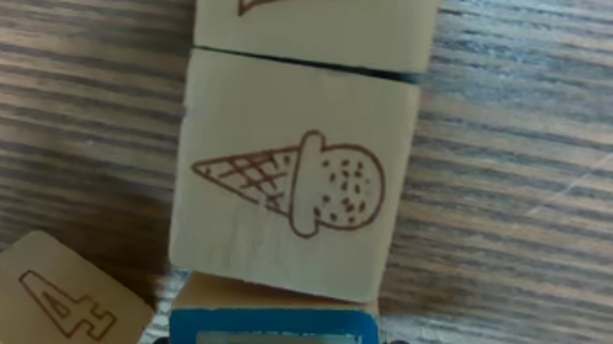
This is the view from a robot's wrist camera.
<question>Can the hand, opened 72 millimeters, get around the ice-cream block at pixel (294, 127)? Write 1 for yes and 0 for no.</question>
<answer>1</answer>
<question>Tell me how far into the scene the ice-cream block at pixel (294, 127) sits, measured from the camera. Give it in mm.</question>
<answer>74 millimeters or so.</answer>
